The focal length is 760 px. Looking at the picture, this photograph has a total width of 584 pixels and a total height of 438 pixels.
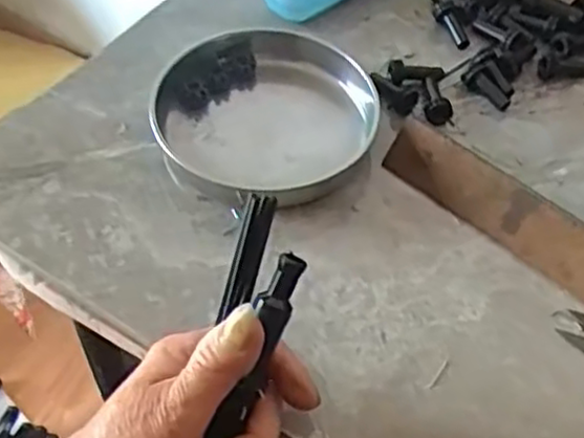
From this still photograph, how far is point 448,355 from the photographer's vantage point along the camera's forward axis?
1.344 ft

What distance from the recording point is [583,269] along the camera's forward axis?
43.0 centimetres

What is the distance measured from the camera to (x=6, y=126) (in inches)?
20.10

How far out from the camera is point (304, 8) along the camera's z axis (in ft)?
1.911

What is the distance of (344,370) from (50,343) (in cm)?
99.5

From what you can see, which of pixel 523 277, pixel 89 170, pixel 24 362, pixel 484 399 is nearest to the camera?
pixel 484 399

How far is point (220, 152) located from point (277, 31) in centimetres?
10.4

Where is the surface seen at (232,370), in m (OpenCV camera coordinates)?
(-0.026, 0.067, 0.337)

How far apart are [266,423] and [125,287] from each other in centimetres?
12.3

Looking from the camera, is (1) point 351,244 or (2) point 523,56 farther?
(2) point 523,56

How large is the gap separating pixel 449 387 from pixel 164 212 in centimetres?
19.9

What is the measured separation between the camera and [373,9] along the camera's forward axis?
599mm

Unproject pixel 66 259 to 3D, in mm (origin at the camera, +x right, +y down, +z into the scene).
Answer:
(-130, 23, 446)

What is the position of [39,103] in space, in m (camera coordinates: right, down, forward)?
(-0.172, -0.079, 0.525)

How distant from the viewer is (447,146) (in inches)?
18.34

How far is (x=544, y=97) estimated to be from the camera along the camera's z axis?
53.9 centimetres

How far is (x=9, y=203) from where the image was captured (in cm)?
47.1

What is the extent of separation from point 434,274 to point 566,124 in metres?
0.162

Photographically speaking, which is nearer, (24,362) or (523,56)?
(523,56)

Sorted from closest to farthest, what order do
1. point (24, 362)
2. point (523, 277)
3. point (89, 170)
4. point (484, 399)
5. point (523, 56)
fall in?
point (484, 399) → point (523, 277) → point (89, 170) → point (523, 56) → point (24, 362)

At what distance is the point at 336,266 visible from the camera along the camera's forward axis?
441 mm

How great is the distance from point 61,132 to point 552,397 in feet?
1.121

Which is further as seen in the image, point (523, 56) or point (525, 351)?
point (523, 56)
